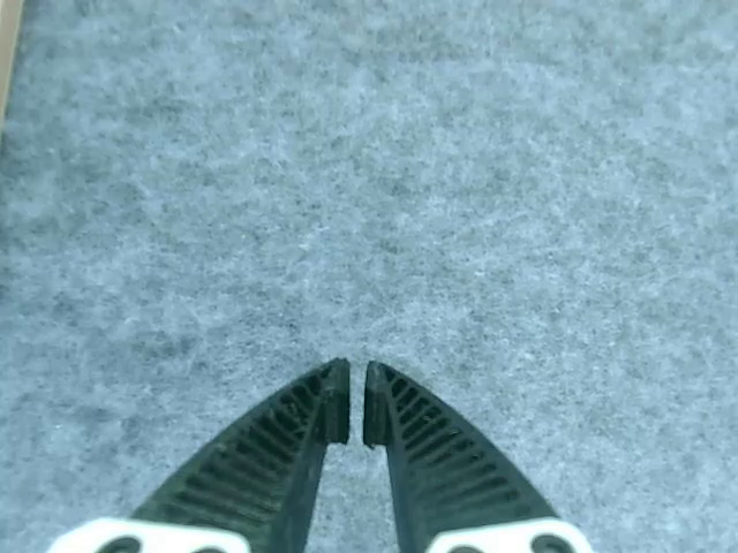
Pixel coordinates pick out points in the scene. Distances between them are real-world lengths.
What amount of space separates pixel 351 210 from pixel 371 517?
8.6 centimetres

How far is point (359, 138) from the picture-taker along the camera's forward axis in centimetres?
15.2

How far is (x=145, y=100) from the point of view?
146 mm

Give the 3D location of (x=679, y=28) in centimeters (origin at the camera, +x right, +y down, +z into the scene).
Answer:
(9.6, -8.1, 16.9)

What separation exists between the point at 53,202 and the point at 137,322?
0.040m

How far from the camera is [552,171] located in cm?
15.7

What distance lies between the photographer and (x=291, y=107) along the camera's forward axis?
0.151m

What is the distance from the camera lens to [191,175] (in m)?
0.145

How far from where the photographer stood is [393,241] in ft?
0.492

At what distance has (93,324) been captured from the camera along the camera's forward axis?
13.9cm

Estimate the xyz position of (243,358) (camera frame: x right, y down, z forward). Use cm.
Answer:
(-3.9, 2.2, 14.3)

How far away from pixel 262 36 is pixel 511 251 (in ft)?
0.316

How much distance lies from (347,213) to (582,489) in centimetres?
10.5

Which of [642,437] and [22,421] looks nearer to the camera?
[22,421]

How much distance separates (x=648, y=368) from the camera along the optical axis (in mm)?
156

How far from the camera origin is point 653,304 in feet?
0.519

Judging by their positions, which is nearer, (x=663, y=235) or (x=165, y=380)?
(x=165, y=380)

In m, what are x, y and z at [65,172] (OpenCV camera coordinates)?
(-0.087, -0.028, 0.141)

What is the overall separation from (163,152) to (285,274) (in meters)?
0.048

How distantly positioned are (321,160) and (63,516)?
115mm
